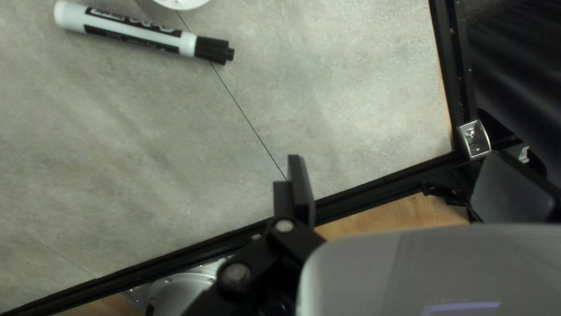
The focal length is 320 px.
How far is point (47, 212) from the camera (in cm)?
31.9
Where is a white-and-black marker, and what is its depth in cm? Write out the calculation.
Location: (79, 17)
Opposite edges: (140, 45), (146, 22)
Size in the image = √((146 - 140)² + (45 - 22)²) = 24 px
Actual size ≈ 1.5 cm
Depth = focal length · actual size / size in the image = 320 · 1.5 / 24 = 20.0 cm
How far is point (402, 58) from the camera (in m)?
0.24
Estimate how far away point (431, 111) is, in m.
0.27
